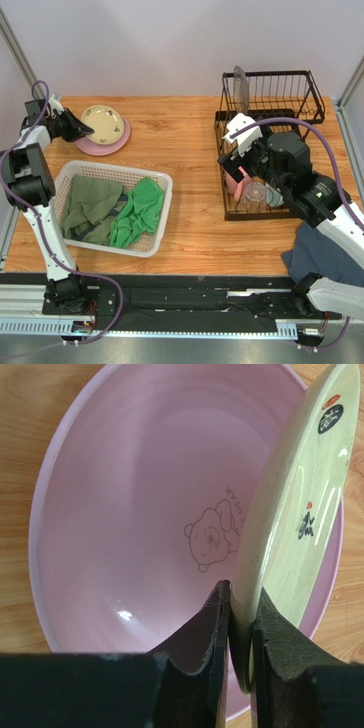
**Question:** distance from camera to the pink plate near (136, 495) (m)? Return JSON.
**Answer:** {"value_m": 0.169}

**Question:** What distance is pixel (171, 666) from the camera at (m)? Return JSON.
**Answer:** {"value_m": 0.039}

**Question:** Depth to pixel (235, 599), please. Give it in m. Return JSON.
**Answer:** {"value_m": 0.105}

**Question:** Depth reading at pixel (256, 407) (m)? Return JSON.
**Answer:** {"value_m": 0.201}

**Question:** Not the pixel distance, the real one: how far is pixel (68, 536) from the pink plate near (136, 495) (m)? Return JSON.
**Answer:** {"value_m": 0.042}

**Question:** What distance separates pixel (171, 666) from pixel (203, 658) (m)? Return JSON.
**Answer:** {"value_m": 0.033}

